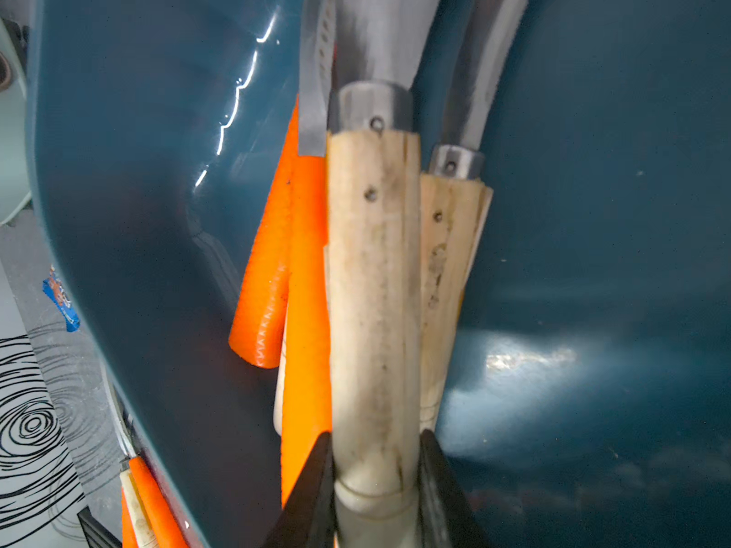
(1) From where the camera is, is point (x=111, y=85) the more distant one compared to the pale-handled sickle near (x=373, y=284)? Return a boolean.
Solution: True
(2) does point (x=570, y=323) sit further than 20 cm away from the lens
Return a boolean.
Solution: False
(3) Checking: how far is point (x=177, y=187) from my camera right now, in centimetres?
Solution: Roughly 17.2 cm
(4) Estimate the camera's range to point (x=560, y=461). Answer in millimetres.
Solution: Roughly 112 mm
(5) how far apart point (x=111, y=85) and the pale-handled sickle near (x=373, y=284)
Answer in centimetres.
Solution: Roughly 13.6 cm
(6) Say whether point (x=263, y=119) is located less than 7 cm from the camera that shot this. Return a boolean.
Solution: False
